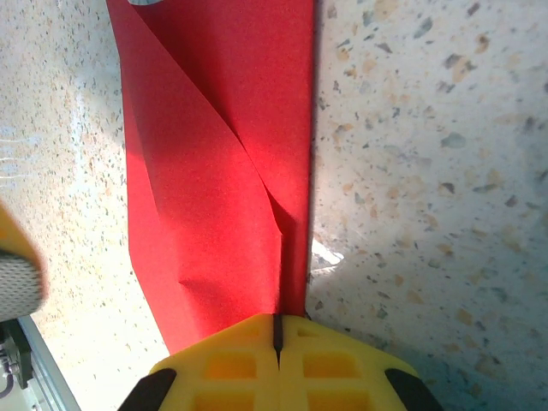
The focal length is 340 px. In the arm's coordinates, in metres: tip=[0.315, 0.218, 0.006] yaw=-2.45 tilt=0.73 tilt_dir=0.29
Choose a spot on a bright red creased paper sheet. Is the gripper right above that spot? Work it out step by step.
Bright red creased paper sheet: at (217, 70)
Spot straight below the gripper: (285, 329)
Gap right in the picture ≈ -0.018 m
Gap up in the picture ≈ 0.071 m
Picture right, in the arm's axes = (cos(yaw), sin(yaw)) = (cos(-2.45), sin(-2.45)) = (-0.770, -0.638)
Picture up, in the arm's axes = (-sin(yaw), cos(yaw)) = (0.638, -0.770)
Move = gap right · picture right + gap up · picture up = -0.018 · (-0.770, -0.638) + 0.071 · (0.638, -0.770) = (0.059, -0.043) m
Goal = tip + move = (0.315, 0.218) + (0.059, -0.043) = (0.374, 0.175) m
Distance to move = √(0.059² + (-0.043)²) = 0.073 m
Lined up (within 0.02 m)? 0.073 ≥ 0.02, so no
